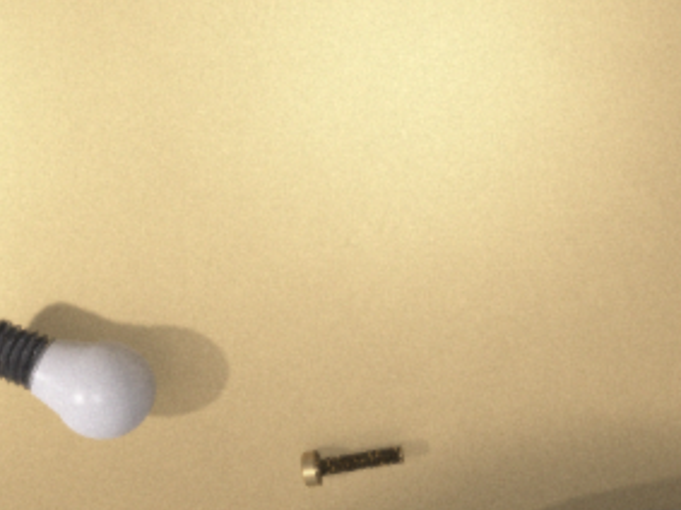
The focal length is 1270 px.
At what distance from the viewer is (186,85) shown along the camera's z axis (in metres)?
0.26

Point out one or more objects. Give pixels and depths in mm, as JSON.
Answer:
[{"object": "bulb", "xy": [73, 378], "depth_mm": 259}, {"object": "bolt", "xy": [347, 463], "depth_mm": 269}]

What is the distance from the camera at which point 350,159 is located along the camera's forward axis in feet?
0.85

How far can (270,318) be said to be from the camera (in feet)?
0.89

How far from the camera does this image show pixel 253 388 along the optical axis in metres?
0.27

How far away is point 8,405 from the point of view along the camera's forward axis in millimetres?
282

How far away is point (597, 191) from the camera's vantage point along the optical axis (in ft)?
0.83

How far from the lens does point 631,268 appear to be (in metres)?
0.26

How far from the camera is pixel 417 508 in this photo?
276mm
